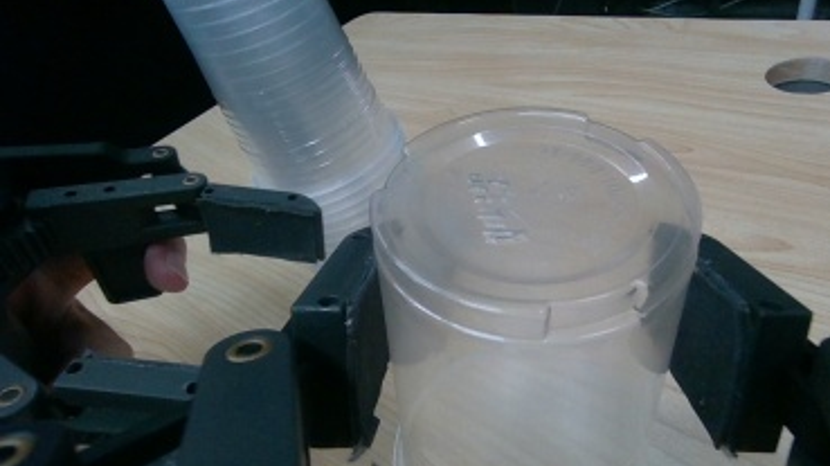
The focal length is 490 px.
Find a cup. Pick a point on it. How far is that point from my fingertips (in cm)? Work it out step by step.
Where the fingertips would meet: pixel (514, 275), depth: about 11.2 cm
Cup: pixel (538, 214), depth: about 8.2 cm
Forward = object depth - fingertip depth = 8.2 - 11.2 = -3.0 cm
Right of the fingertips: about 0.2 cm
Down from the fingertips: about -1.2 cm
Straight-line distance = sqrt(forward^2 + right^2 + down^2) = sqrt((-3.0)^2 + 0.2^2 + (-1.2)^2) = 3.2 cm
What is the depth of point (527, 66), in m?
0.442
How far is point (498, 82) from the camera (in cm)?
43.2
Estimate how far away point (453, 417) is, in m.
0.083
